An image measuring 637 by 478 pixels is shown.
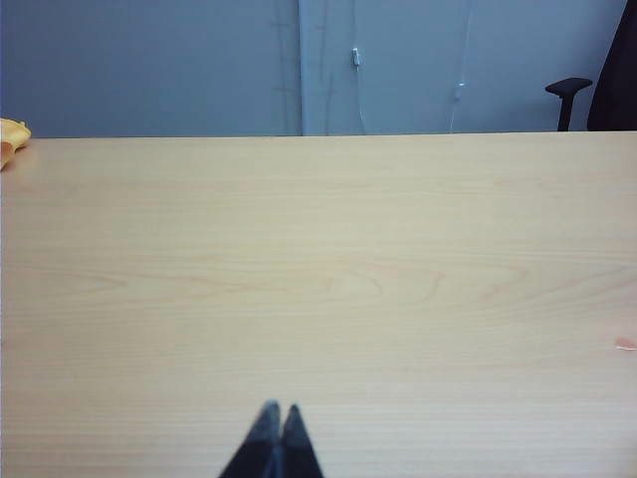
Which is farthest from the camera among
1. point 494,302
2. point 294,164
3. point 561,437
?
point 294,164

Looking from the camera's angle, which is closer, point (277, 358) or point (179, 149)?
point (277, 358)

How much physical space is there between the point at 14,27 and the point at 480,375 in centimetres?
215.2

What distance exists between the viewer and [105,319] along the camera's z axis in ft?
1.149

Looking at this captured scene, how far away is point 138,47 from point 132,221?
159.7cm

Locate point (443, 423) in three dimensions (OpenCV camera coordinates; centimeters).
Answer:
(6.7, 10.6, 26.3)

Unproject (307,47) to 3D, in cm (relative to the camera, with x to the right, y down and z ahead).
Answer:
(-7.9, -76.6, 180.0)

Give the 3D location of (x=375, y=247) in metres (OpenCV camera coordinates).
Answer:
(0.047, 0.007, 0.431)

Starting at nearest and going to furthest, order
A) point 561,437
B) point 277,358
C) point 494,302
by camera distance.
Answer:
1. point 561,437
2. point 277,358
3. point 494,302

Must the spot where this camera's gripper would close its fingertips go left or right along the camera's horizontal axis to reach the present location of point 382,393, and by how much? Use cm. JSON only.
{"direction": "right", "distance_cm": 4.4}

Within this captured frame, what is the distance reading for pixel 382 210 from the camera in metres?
0.498

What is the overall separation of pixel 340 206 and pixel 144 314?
0.242 metres

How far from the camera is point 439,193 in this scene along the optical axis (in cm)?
53.5

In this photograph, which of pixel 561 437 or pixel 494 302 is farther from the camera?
pixel 494 302

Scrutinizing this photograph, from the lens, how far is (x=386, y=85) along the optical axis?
6.124 feet

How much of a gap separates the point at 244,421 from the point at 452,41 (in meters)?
1.844

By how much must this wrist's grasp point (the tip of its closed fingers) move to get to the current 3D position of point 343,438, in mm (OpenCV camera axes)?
(19, 74, 161)

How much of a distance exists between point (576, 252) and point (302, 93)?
163.0cm

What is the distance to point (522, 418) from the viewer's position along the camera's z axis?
10.46 inches

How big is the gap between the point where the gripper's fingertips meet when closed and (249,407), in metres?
0.196

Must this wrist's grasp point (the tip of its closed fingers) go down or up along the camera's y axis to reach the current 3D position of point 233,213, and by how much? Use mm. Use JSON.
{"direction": "up", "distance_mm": 67}

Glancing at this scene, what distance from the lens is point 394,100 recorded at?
189.7 cm

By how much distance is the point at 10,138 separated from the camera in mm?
662

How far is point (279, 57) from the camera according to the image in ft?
5.986

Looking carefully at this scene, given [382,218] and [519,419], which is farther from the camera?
[382,218]

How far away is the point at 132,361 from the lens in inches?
12.23

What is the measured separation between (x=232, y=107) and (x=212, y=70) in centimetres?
16.1
